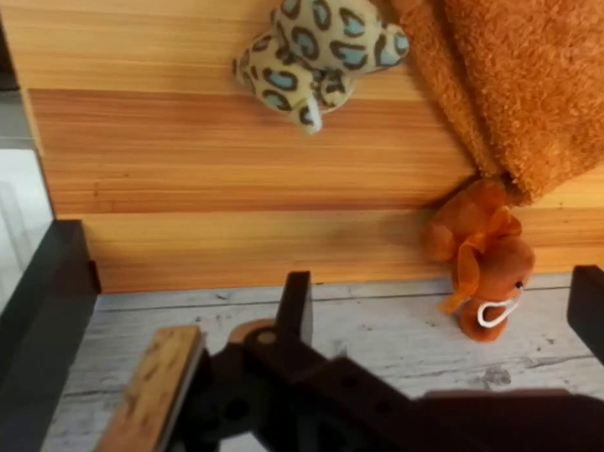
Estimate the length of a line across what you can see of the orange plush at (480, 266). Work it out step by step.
Real span: about 6.9 cm
Edges: (450, 199), (506, 323)
Apparent span = sqrt((506 - 450)^2 + (323 - 199)^2) = 136 px
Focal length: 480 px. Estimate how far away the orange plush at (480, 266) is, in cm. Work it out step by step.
Depth = focal length * real span / apparent span = 480 * 6.9 / 136 = 24.4 cm
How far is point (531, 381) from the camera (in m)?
0.237
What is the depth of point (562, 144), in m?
0.224
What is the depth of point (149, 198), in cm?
22.3
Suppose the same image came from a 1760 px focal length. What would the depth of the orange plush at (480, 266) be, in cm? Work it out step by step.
Depth = focal length * real span / apparent span = 1760 * 6.9 / 136 = 89.3 cm
